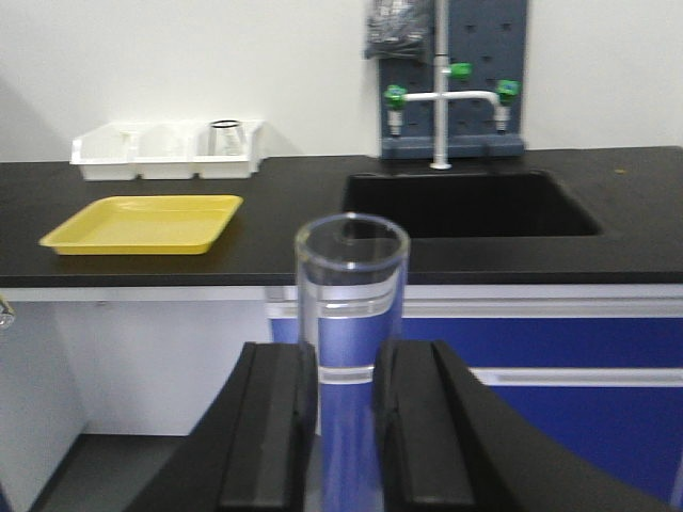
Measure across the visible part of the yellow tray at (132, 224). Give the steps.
True size ≈ 33.6 cm
Edges: (60, 225), (225, 224)
Size in pixels = sqrt((225 - 60)^2 + (225 - 224)^2) = 165 px
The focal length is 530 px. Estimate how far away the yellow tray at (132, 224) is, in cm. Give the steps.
Depth = focal length * true size / size in pixels = 530 * 33.6 / 165 = 107.9 cm
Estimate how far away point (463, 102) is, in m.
1.462
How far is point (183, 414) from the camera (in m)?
1.479
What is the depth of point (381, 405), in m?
0.098
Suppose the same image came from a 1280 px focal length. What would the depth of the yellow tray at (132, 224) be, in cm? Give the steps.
Depth = focal length * true size / size in pixels = 1280 * 33.6 / 165 = 260.7 cm
